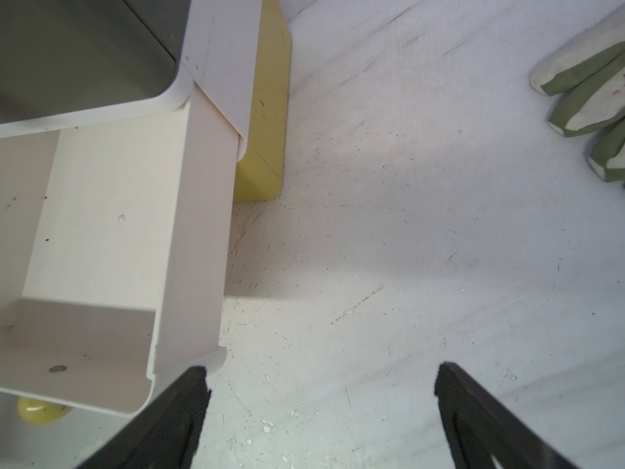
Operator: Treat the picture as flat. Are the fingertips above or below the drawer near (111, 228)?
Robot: below
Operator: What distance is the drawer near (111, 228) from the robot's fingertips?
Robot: 207 millimetres
